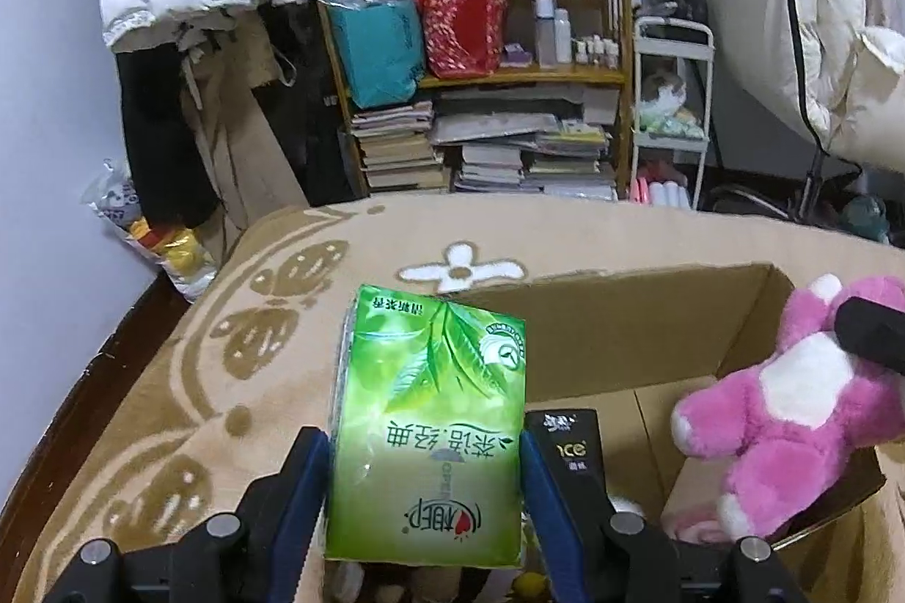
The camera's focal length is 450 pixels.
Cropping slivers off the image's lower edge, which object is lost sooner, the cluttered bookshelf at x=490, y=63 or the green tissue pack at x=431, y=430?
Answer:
the green tissue pack
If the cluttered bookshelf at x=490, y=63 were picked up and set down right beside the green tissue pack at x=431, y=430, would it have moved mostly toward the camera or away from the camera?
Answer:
toward the camera
